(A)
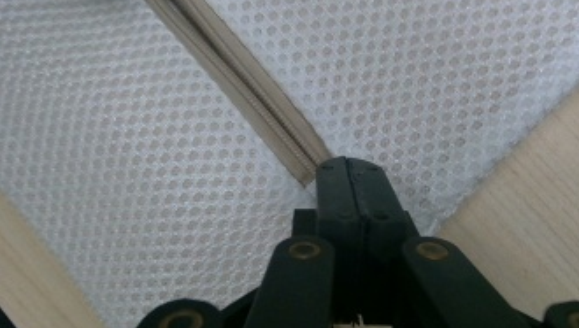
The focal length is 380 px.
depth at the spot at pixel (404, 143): 0.112 metres
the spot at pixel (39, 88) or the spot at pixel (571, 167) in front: the spot at pixel (571, 167)
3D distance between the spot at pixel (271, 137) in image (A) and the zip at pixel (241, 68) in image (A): 0.023 metres
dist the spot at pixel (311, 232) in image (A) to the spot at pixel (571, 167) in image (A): 0.083 metres
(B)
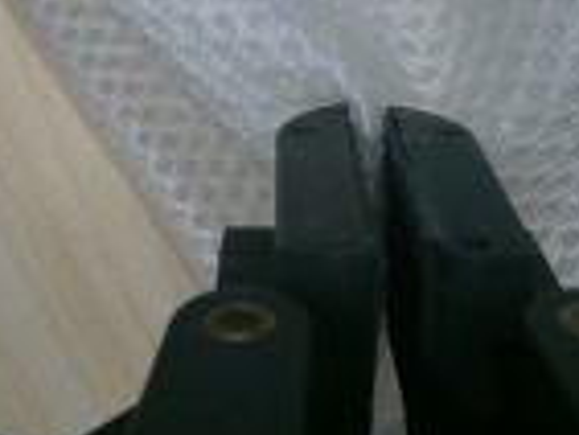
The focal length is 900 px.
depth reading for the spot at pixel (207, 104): 0.111 metres
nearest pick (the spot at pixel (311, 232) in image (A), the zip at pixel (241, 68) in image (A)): the spot at pixel (311, 232) in image (A)
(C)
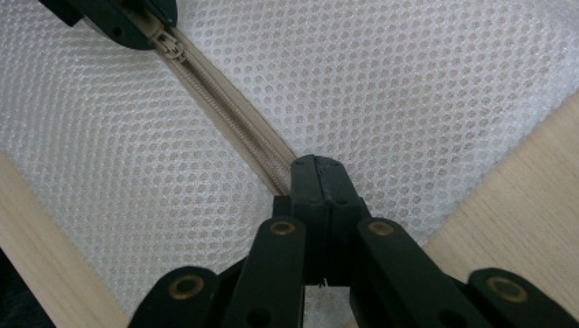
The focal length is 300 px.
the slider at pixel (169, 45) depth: 0.119 metres
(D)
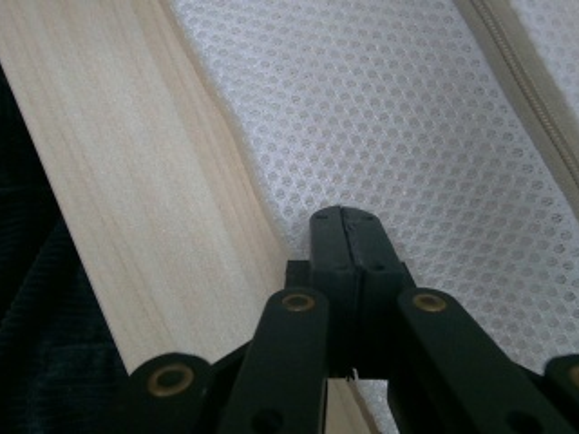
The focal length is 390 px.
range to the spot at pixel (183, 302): 0.116 metres
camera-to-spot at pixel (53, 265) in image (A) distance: 0.128 metres
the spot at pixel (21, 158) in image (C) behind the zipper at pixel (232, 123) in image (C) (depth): 0.022 metres
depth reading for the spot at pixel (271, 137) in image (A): 0.118 metres
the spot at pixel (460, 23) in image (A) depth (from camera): 0.111 metres
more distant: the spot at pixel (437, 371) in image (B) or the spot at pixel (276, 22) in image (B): the spot at pixel (276, 22) in image (B)
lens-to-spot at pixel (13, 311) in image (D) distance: 0.147 metres
